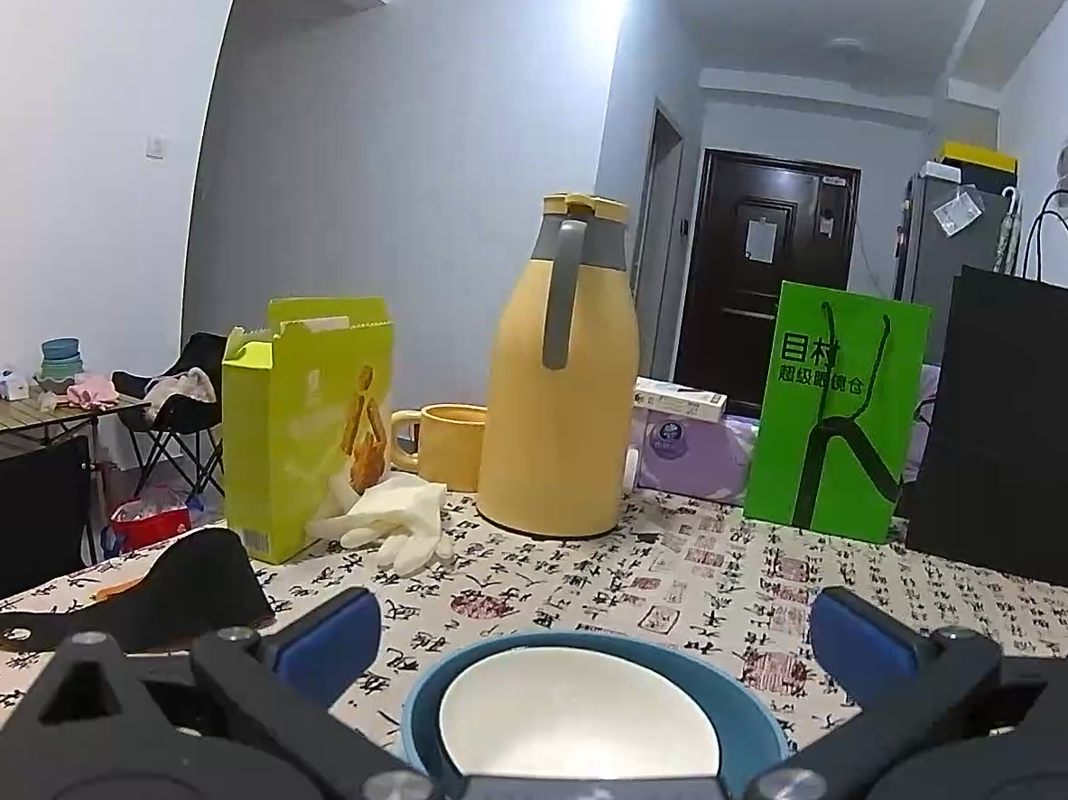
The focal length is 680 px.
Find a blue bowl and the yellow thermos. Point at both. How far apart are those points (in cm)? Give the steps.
Blue bowl: pixel (749, 716), depth ≈ 27.7 cm
Yellow thermos: pixel (554, 387), depth ≈ 61.5 cm
Offset in the image plane ≈ 19.7 cm
Depth offset = 61.5 - 27.7 = 33.8 cm
Straight-line distance = √(offset in the image plane² + depth offset²) = √(19.7² + 33.8²) = 39.1 cm
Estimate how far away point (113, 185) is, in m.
2.012
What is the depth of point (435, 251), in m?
3.273
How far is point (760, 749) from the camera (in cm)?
25.8
